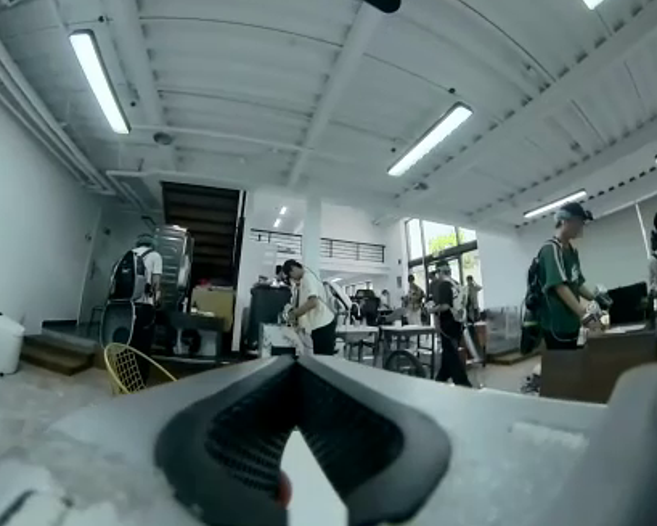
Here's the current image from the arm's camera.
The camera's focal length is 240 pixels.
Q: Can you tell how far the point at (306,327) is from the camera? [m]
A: 2.48 metres
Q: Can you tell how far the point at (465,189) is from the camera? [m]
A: 3.60 metres
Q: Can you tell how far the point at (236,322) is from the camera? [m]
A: 2.98 metres
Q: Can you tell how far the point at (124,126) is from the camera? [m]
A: 1.54 metres
